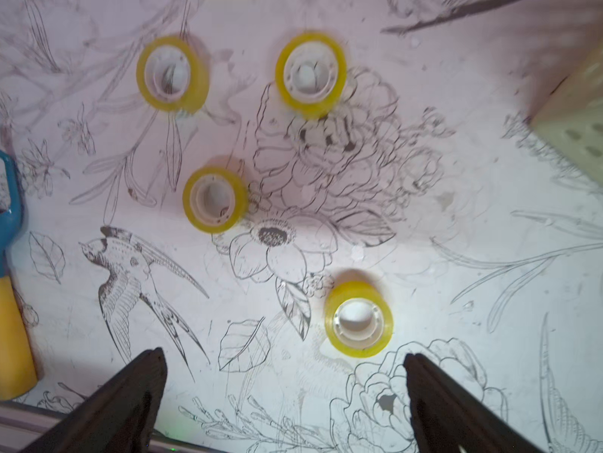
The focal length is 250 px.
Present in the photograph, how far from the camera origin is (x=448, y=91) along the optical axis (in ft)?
0.587

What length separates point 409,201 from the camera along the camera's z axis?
18.9cm

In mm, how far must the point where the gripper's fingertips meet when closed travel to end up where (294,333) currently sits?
115

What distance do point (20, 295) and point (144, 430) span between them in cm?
25.5

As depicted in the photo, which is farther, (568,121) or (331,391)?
(331,391)

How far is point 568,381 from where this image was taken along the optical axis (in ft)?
0.639

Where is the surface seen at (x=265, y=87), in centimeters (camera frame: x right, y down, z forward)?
(-2.7, -9.7, 18.7)

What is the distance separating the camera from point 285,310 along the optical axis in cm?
20.5

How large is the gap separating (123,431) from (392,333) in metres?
0.180

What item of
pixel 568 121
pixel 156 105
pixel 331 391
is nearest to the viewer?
pixel 568 121

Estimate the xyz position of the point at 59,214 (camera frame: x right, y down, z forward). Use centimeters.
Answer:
(-21.2, -1.0, 20.9)

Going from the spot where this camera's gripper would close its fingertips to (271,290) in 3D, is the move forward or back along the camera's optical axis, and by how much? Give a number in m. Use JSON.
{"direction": "forward", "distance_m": 0.108}

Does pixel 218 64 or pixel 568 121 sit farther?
pixel 218 64

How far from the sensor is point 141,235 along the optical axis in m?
0.206

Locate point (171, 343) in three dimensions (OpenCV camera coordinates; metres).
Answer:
(-0.113, 0.094, 0.215)

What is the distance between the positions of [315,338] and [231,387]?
0.277 ft

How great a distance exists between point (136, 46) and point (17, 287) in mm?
231

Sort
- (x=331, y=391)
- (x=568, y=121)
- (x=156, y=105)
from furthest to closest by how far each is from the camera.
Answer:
(x=331, y=391)
(x=156, y=105)
(x=568, y=121)

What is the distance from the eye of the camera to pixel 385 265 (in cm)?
19.5

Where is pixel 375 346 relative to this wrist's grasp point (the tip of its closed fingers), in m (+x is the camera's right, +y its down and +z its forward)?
(0.057, 0.031, 0.089)

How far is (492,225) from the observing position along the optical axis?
18.6 cm

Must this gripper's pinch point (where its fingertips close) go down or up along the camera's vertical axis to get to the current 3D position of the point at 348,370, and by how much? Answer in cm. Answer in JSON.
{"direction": "down", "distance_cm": 5.8}

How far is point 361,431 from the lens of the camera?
8.32 inches

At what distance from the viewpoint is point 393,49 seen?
7.03 inches

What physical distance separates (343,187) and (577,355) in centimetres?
19.8

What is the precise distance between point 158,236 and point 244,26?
167 millimetres
